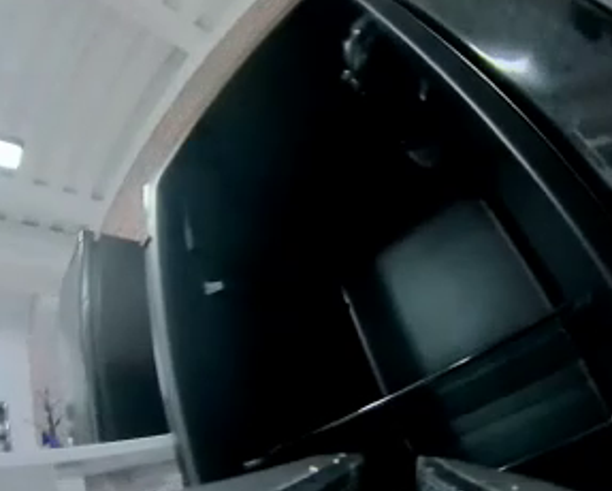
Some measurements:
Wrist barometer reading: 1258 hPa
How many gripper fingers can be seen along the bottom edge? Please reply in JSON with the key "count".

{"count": 2}

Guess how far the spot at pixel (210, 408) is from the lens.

0.277 m.

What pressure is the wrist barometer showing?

The wrist barometer is showing 1258 hPa.

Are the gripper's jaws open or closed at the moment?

The gripper is open, with a gap between its two jaws.

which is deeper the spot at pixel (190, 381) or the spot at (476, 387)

The spot at (476, 387).

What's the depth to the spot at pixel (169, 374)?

0.284 m.

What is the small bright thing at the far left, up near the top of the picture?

A ceiling light

